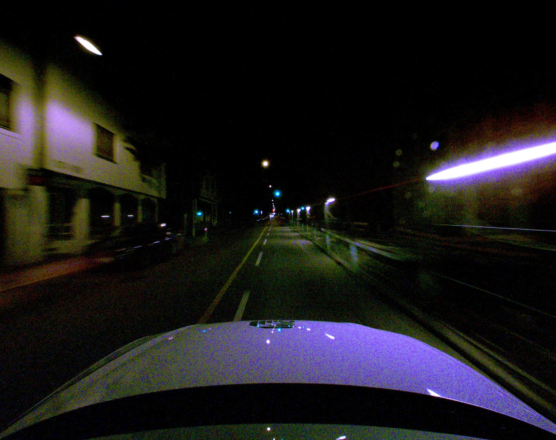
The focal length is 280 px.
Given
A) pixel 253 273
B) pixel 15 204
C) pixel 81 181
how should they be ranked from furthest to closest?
pixel 81 181
pixel 15 204
pixel 253 273

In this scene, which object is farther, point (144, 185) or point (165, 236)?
point (144, 185)

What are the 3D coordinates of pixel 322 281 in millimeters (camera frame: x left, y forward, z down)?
(-1004, 6510, 1402)

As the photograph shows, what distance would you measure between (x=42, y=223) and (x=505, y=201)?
2391 centimetres

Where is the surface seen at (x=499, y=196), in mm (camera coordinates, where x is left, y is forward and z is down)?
(-13717, 17791, -1426)

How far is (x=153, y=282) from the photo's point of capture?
667cm

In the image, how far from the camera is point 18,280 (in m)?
6.80

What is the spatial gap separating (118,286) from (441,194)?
69.9ft

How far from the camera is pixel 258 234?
2259cm

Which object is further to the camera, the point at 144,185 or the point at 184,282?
the point at 144,185

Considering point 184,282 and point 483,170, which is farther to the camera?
point 483,170

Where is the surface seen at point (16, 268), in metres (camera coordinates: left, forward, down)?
(7.86, 8.05, 1.44)

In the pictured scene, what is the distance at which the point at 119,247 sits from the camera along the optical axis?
8.17 meters

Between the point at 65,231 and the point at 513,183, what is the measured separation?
21.4 meters

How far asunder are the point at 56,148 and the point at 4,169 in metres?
1.83

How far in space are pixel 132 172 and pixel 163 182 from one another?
14.0 ft

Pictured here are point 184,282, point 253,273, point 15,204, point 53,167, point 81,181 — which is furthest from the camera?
point 81,181

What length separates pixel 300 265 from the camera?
8542 mm

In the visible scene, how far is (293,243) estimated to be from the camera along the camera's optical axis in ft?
49.8

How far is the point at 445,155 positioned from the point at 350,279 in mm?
21819

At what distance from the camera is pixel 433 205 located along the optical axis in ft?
70.8

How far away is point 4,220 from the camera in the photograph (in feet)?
26.8

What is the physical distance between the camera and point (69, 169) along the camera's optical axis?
33.6 feet
